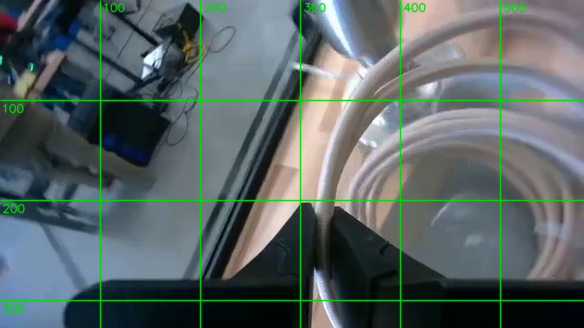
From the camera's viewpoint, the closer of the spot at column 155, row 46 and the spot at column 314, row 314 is the spot at column 314, row 314.
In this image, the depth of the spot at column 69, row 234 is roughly 9.2 feet.
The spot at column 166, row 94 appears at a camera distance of 9.3 feet.
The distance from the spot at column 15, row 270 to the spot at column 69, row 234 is 3.4 feet.
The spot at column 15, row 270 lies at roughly 10.4 feet from the camera.
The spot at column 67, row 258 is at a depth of 8.7 feet.
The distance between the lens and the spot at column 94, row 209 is 8.9 feet.
